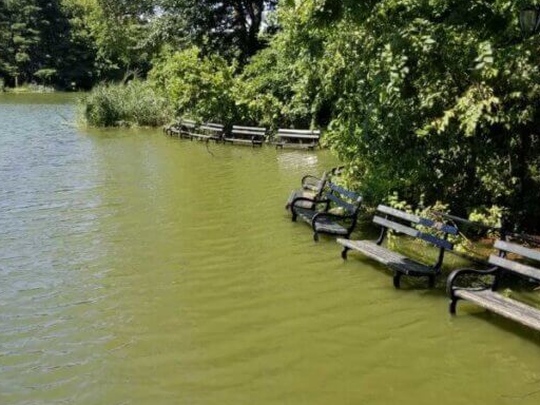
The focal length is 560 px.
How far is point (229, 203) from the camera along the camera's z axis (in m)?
12.4

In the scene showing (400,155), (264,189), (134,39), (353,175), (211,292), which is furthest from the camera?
(134,39)

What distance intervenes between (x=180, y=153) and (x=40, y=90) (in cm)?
6063

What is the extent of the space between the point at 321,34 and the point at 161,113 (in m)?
16.9

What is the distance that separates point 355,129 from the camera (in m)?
9.34

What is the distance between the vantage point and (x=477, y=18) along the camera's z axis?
6.80 m

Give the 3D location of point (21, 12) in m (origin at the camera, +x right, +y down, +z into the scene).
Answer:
(-33.06, -25.32, 74.35)

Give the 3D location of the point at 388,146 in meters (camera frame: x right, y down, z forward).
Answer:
(1.86, -0.88, 8.88)

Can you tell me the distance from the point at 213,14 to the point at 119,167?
15838mm

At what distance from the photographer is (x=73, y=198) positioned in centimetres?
1266

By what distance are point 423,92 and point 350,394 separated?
192 inches

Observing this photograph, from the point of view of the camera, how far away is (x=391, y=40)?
7308mm

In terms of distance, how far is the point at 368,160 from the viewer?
9.42 meters

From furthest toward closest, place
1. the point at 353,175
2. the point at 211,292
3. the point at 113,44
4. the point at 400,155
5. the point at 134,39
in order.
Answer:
1. the point at 113,44
2. the point at 134,39
3. the point at 353,175
4. the point at 400,155
5. the point at 211,292

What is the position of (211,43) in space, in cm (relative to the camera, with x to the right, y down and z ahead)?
(-312, -844, 2994)

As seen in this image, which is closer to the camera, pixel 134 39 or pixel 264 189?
pixel 264 189

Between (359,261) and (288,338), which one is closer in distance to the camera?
(288,338)

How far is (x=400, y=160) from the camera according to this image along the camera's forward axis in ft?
28.6

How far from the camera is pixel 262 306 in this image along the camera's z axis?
266 inches

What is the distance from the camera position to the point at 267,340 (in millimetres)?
5887

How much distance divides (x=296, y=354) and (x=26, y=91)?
75.3m

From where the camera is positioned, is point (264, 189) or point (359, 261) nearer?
point (359, 261)

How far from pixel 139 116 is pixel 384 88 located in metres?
22.0
